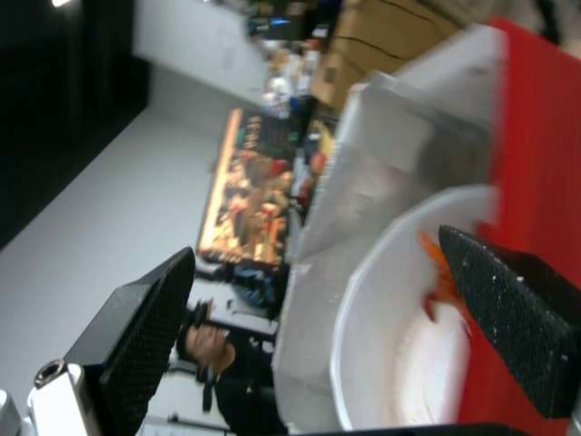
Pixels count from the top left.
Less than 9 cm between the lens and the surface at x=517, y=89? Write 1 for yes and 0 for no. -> 0
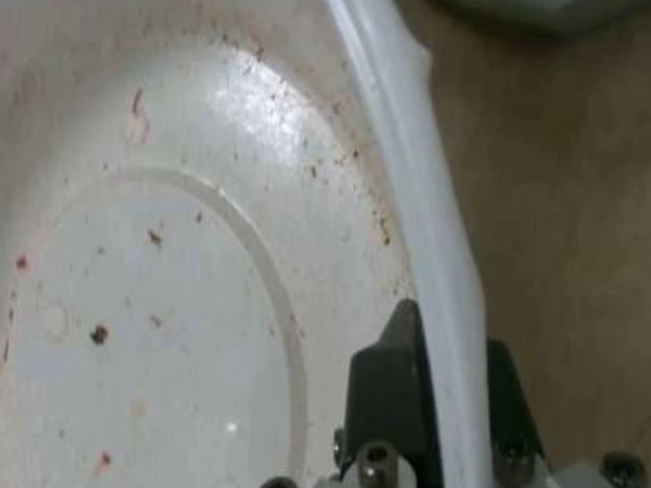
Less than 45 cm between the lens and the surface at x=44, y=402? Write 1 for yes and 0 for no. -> 1
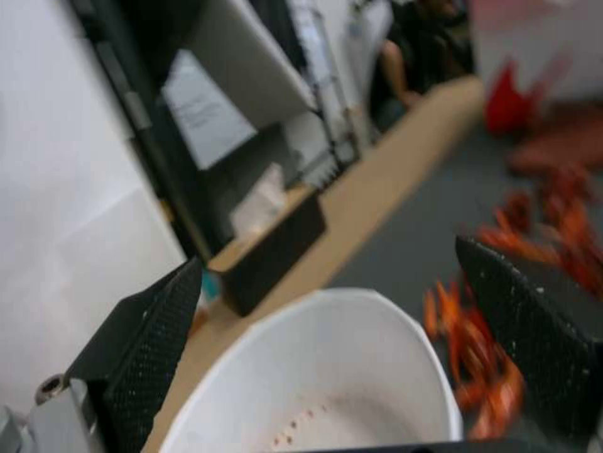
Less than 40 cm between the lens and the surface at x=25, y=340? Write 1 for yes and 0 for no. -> 0
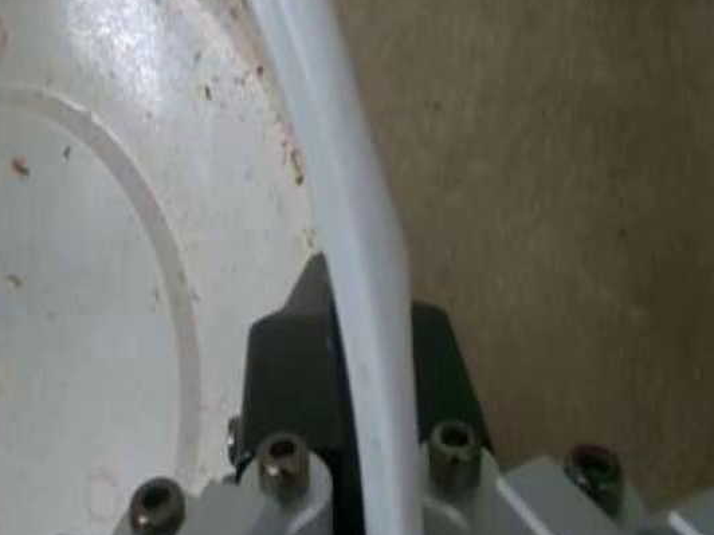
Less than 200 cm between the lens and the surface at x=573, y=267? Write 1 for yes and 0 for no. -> 1
